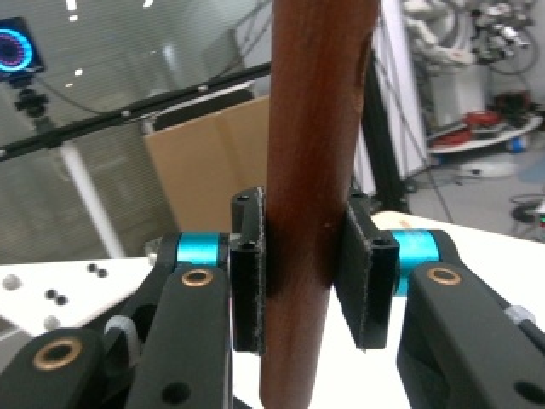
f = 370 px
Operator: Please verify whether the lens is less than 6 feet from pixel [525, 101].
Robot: No
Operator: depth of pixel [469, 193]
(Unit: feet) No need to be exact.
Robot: Its depth is about 7 feet.
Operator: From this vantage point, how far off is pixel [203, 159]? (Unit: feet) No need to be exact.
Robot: 6 feet, roughly.
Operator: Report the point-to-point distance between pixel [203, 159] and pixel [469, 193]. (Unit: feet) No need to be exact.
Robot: They're about 5 feet apart.
